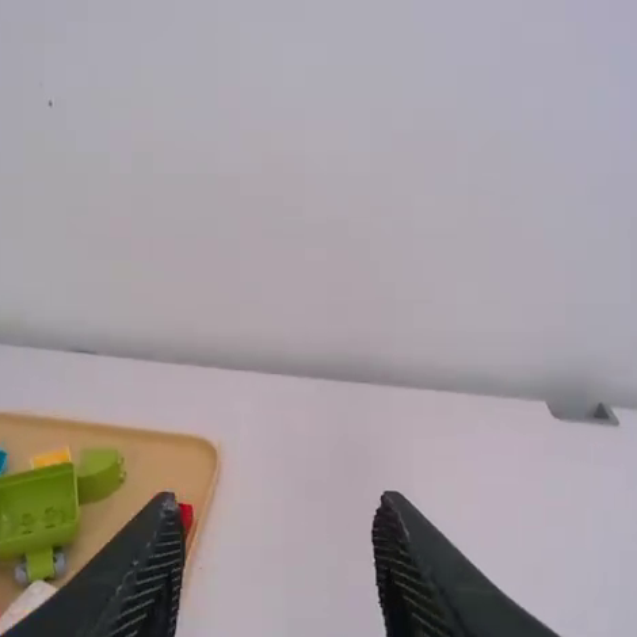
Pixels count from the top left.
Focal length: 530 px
Input: Which side would I find the small yellow-orange block near (50, 457) on relative to my fingers, left or right?
Output: left
Input: Do we move right or left to line up with the open green box near (31, 504)?
Output: left
Input: The small yellow-orange block near (50, 457): still ahead of the fingertips after they advance 6.7 inches in the direction they face? Return a boolean.
Output: true
